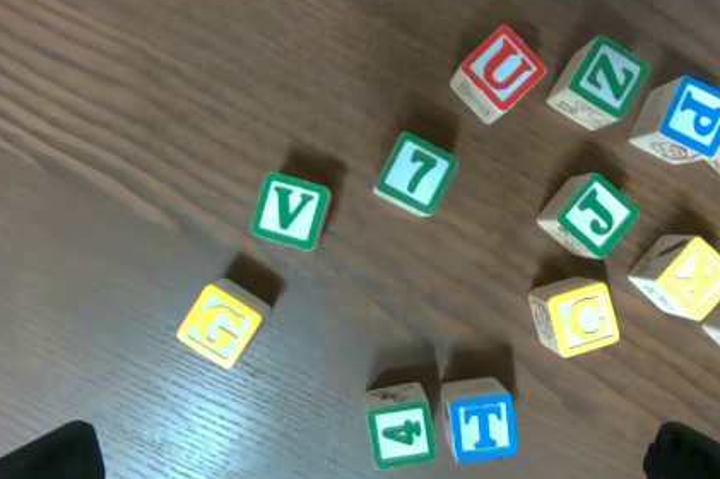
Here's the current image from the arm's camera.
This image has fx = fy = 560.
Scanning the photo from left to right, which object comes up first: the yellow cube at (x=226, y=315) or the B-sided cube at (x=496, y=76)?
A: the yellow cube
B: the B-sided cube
A: the yellow cube

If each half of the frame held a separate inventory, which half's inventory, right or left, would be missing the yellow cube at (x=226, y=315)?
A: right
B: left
A: right

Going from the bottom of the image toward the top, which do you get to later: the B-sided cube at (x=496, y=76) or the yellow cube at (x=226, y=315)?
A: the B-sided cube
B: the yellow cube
A: the B-sided cube

